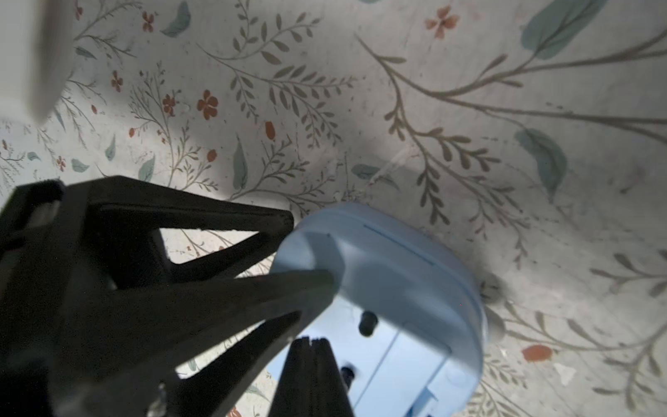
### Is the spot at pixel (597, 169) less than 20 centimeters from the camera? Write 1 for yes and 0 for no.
1

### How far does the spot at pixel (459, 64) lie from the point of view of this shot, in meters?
about 0.112 meters

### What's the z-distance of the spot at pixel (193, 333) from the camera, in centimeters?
about 7.3 centimeters

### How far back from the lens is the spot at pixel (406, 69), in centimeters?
about 12.0 centimeters

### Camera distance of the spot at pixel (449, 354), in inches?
about 4.1 inches

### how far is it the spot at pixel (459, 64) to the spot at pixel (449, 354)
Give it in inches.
about 4.0 inches

